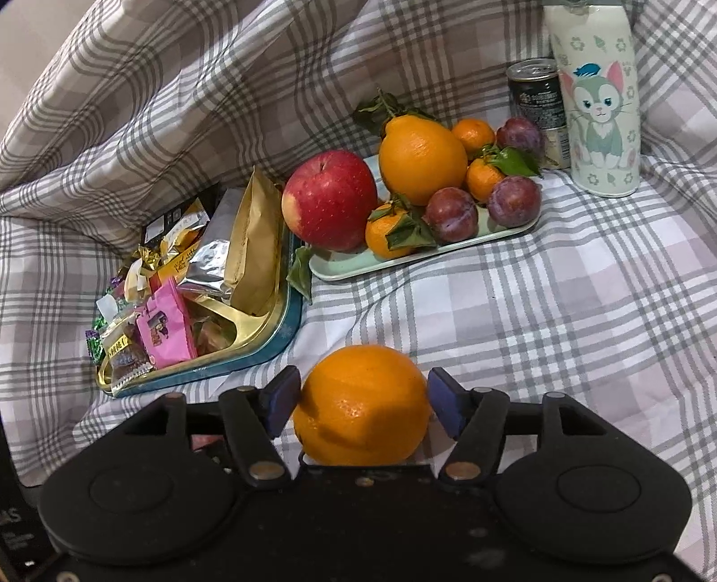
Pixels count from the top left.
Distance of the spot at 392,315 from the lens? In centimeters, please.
Its depth is about 22.4 cm.

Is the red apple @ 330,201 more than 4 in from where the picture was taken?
yep

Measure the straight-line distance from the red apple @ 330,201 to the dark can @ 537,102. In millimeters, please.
Straight line: 187 mm.

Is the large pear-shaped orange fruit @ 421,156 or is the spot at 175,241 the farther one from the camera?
The spot at 175,241 is farther.

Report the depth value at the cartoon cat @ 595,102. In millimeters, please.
Roughly 160 mm.

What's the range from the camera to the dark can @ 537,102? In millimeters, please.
The camera is 212 mm from the dark can @ 537,102.

